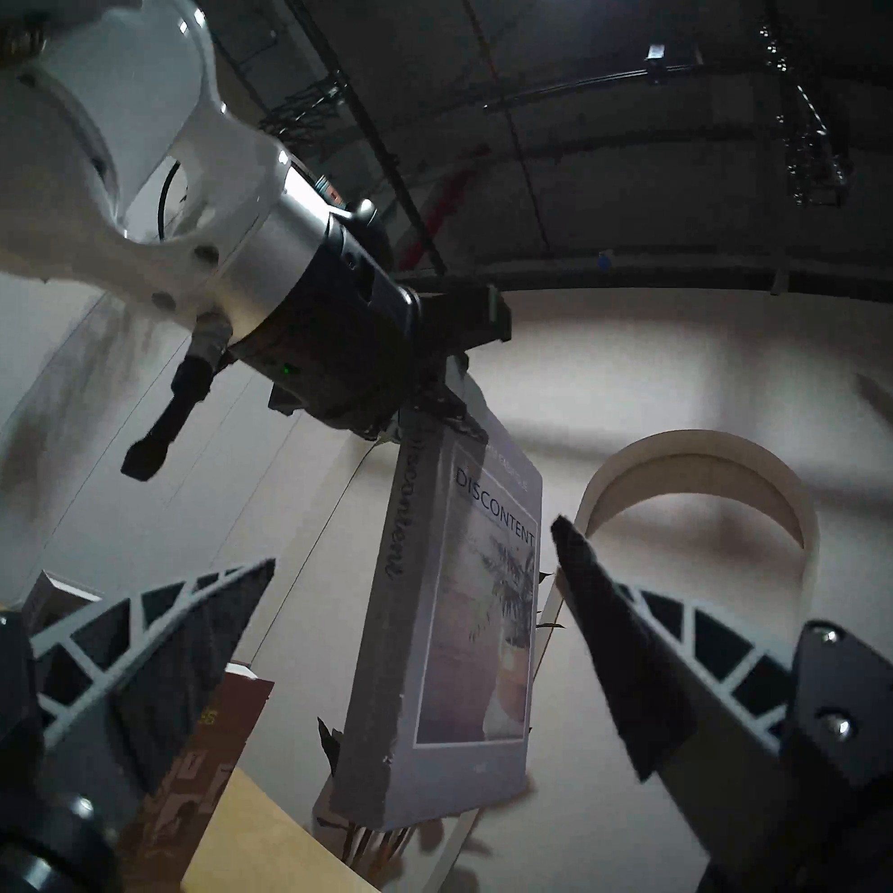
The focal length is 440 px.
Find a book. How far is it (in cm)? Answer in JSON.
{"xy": [439, 696], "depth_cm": 20.8}
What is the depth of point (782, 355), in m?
1.55
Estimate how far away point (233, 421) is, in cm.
229.3
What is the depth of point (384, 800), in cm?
16.6
